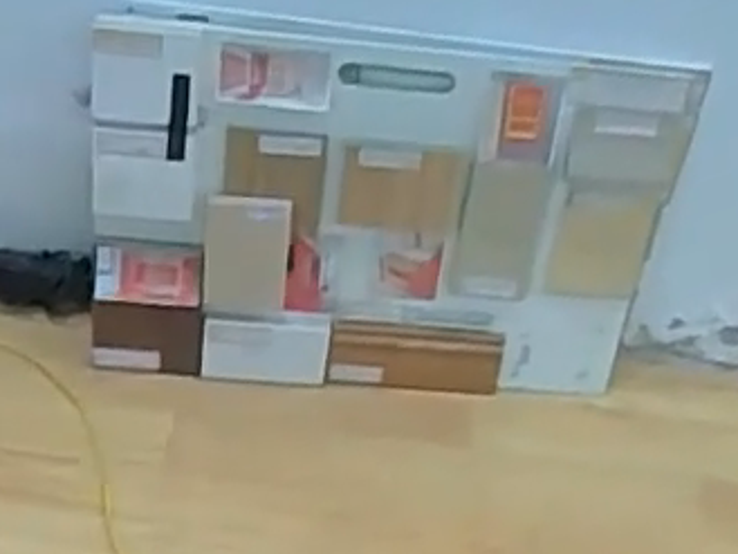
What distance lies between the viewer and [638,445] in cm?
163.0

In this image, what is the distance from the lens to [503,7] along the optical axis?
4.409 feet

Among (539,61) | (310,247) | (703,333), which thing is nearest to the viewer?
(539,61)

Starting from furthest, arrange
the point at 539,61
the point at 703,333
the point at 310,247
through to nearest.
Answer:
the point at 703,333 > the point at 310,247 > the point at 539,61

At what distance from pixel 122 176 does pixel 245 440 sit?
0.365 metres

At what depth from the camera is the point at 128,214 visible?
151.6cm

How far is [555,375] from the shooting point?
167.4 cm

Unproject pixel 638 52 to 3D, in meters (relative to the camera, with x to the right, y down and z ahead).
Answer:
(0.307, -0.255, 1.419)

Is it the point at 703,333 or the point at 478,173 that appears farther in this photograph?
the point at 703,333

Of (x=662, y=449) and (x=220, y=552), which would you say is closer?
(x=220, y=552)

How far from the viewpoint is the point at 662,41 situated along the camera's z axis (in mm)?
1410

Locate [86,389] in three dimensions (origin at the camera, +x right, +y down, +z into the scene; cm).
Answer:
(-36.0, 14.2, 162.5)

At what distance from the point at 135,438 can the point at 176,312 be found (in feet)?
0.531

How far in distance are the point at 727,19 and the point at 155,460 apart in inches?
33.56

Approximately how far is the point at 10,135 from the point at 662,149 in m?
0.790

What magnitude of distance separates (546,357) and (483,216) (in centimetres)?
24.5

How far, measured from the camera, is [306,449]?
62.77 inches

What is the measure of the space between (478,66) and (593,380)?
1.622ft

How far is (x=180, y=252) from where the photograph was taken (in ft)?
5.083

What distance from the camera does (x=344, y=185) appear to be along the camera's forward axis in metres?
1.492

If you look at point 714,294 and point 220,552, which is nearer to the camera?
point 220,552

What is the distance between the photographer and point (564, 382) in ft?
5.494

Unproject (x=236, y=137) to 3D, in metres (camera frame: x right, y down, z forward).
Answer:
(-0.153, -0.162, 1.457)
